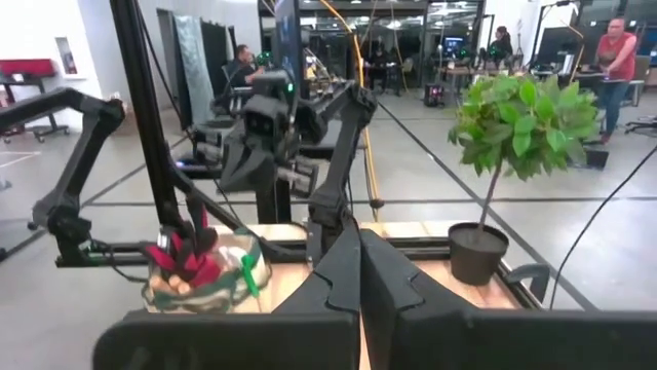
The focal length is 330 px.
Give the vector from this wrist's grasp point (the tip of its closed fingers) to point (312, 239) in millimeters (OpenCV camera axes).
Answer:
(-42, 109, 700)

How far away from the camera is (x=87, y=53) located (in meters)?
4.77

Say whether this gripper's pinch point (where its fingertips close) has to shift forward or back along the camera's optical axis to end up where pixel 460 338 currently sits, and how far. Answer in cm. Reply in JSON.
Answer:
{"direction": "back", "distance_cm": 6.8}

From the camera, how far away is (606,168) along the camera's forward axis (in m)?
3.79

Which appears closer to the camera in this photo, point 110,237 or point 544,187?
point 110,237

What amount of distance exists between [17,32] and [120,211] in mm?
3680

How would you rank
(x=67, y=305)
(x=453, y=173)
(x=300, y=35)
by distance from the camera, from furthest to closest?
(x=453, y=173) → (x=67, y=305) → (x=300, y=35)

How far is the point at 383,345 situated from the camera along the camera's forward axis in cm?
7.4

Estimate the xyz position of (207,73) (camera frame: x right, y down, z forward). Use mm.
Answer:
(-1783, -1728, 5033)

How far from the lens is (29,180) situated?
3.37m

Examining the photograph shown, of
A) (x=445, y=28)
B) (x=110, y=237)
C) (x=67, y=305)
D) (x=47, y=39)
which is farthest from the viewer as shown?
(x=445, y=28)

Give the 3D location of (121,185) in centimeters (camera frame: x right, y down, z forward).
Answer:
(-207.4, -2.0, 336.7)

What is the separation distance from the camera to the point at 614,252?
2.28 meters

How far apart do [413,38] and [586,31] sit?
2.78 m

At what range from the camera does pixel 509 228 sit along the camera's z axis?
259.8cm

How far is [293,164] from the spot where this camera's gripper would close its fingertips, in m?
0.36

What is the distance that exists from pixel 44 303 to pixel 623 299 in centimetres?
324.6

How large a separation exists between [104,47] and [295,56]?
4.98m

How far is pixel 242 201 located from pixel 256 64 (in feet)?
7.58

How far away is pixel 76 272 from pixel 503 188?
11.856 ft

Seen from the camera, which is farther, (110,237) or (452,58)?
(452,58)

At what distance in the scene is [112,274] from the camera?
2.06 metres

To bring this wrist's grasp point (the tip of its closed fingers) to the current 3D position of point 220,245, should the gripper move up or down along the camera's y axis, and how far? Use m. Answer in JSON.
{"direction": "down", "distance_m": 0.086}

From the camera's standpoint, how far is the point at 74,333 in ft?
5.38

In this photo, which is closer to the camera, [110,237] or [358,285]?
[358,285]

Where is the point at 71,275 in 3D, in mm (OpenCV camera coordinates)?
(-1582, 551, 2054)

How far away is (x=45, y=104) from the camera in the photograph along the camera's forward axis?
0.65 m
